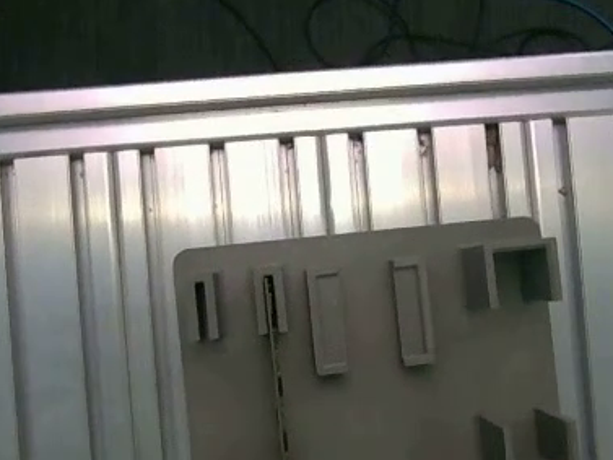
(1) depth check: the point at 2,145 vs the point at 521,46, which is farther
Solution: The farther one is the point at 521,46.
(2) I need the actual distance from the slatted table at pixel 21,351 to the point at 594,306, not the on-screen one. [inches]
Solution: approx 12.9 inches
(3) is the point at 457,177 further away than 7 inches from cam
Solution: yes
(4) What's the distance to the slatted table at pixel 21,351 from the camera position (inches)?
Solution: It's roughly 14.1 inches from the lens.
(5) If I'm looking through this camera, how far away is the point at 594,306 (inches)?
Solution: Looks like 14.6 inches.
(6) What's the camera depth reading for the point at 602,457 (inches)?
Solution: Depth: 14.3 inches.
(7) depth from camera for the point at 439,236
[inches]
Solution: Its depth is about 14.3 inches.
